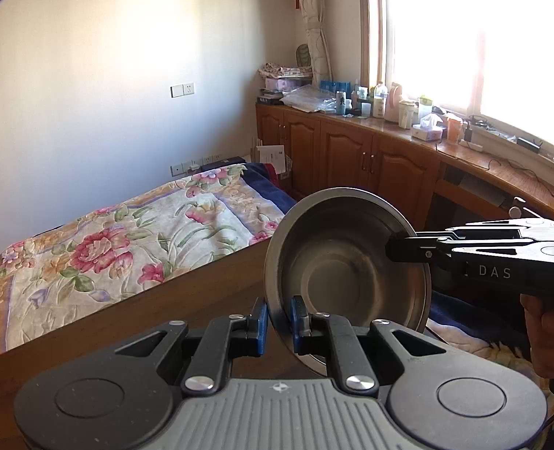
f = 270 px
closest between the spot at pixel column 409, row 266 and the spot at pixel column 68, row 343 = the spot at pixel column 409, row 266
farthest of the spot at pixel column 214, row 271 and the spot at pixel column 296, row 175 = the spot at pixel column 296, row 175
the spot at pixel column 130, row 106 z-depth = 1.56 metres
